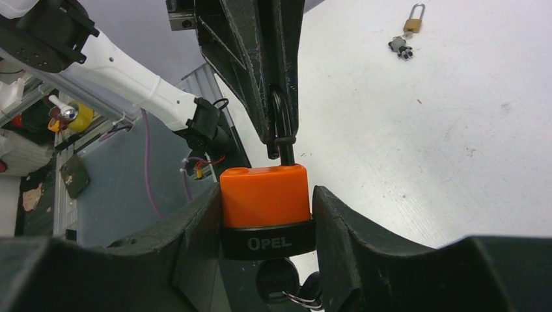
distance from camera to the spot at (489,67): 19.5 in
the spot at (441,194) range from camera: 17.6 in
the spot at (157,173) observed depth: 27.9 in
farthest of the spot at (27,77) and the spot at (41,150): The spot at (41,150)
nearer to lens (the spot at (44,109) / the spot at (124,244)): The spot at (124,244)
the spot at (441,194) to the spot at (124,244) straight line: 19.1 in
